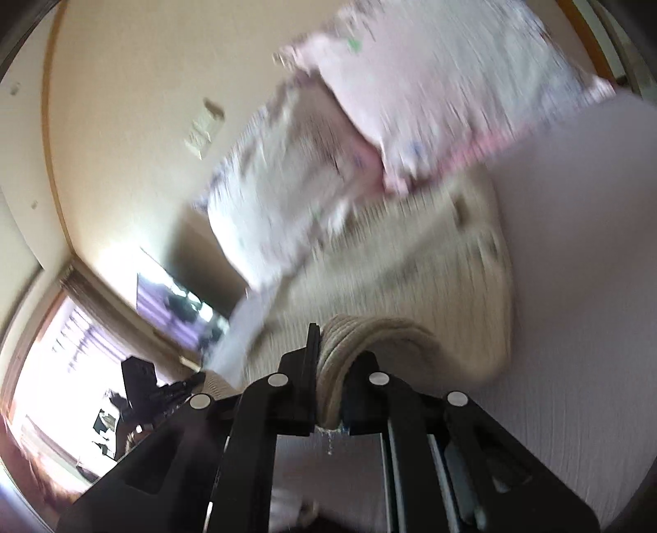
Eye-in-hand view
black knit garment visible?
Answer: Nope.
Could you estimate how far the point at x=134, y=417 is from the camera?
Answer: 265 millimeters.
How far back from the lens is the point at x=451, y=406?
Answer: 62 millimeters.
From this vantage point, how far off is the sweater at x=410, y=261?
Answer: 311 millimeters.
